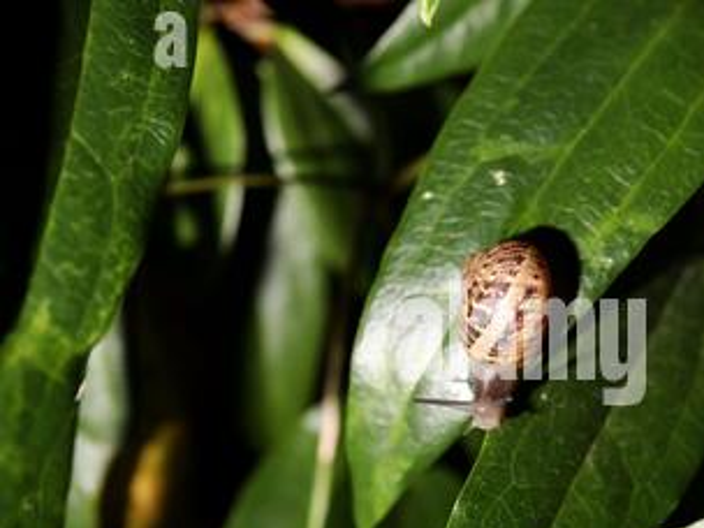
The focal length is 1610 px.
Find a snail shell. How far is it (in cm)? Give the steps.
Position in the image: (501, 323)
Edges: (485, 429), (515, 242)
Size in the image = sqrt((515 - 485)^2 + (429 - 242)^2) = 189 px
True size: about 4.3 cm
Depth = focal length * true size / size in the image = 1610 * 4.3 / 189 = 36.6 cm
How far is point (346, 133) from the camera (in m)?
0.477
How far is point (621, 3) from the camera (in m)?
0.363
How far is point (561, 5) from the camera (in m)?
0.362
